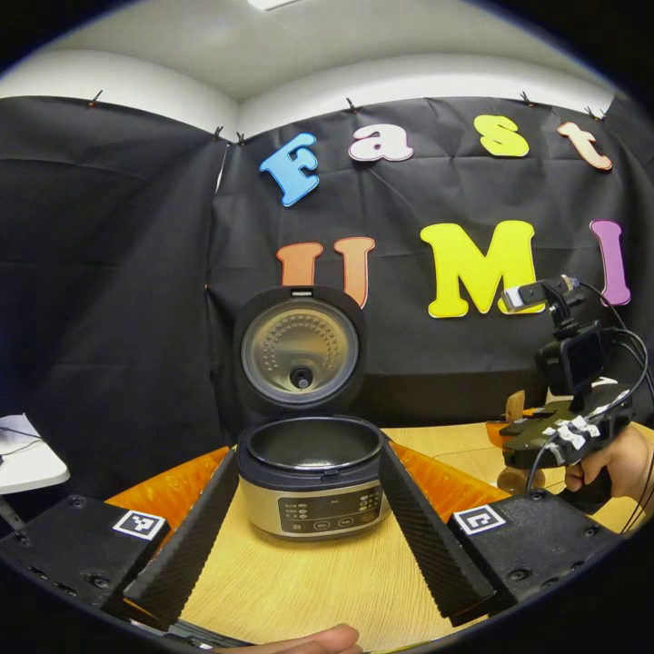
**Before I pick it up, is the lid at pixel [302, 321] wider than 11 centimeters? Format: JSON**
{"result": true}

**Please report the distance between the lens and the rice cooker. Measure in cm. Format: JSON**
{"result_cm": 40.8}

